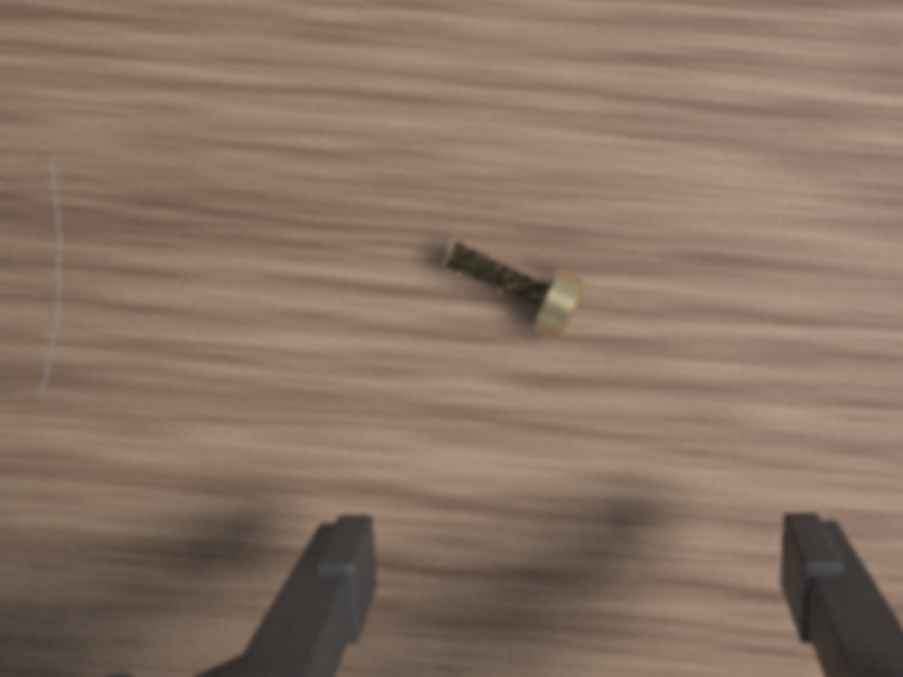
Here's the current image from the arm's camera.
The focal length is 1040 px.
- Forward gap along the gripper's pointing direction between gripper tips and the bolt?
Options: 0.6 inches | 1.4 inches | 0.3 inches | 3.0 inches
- 1.4 inches
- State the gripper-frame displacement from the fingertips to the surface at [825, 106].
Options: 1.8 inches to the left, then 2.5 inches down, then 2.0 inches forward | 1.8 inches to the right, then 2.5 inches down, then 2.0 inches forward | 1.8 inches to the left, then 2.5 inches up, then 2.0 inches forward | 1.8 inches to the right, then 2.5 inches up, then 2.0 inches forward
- 1.8 inches to the right, then 2.5 inches up, then 2.0 inches forward
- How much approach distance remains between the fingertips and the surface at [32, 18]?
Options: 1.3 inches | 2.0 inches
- 2.0 inches
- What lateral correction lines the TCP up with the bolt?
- 0.4 inches to the left.
